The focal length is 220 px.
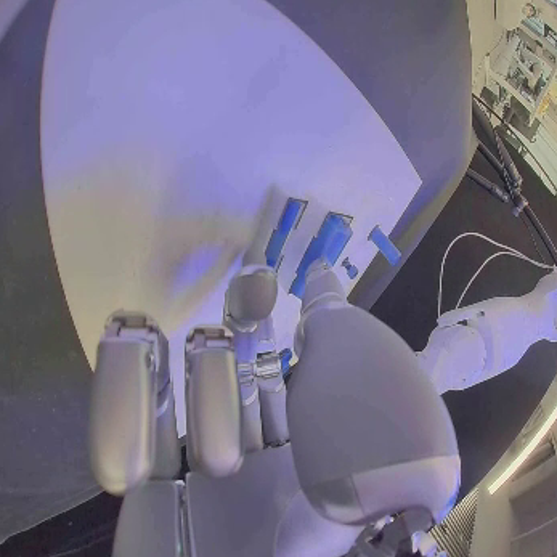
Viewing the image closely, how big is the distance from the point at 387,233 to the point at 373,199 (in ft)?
0.393

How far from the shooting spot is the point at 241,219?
0.398 ft

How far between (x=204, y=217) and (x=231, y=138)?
0.110ft

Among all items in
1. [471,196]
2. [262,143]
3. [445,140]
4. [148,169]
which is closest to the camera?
[148,169]

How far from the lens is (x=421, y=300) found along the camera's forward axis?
2.032 feet

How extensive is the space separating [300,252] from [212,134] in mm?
97

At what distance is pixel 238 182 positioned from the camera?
0.106m

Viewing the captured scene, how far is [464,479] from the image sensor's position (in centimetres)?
63.1

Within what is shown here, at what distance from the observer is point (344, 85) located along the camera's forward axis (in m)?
0.105

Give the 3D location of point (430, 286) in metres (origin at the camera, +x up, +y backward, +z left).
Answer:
(-0.007, -0.597, -0.493)

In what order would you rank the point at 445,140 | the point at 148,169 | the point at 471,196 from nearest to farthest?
1. the point at 148,169
2. the point at 445,140
3. the point at 471,196

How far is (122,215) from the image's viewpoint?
77mm

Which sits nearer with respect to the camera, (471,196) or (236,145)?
(236,145)

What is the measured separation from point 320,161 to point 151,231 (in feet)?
0.334

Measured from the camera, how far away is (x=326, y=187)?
0.150 m

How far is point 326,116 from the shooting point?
4.41 inches

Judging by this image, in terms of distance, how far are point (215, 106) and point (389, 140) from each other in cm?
15.2

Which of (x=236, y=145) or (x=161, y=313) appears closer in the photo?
(x=236, y=145)

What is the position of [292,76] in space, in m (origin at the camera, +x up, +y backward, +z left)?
(0.076, -0.087, -0.005)

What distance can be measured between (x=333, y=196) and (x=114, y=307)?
156 millimetres

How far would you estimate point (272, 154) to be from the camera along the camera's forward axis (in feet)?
0.355

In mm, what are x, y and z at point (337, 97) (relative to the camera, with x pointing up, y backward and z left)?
(85, -108, -32)

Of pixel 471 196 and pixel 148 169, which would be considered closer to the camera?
pixel 148 169
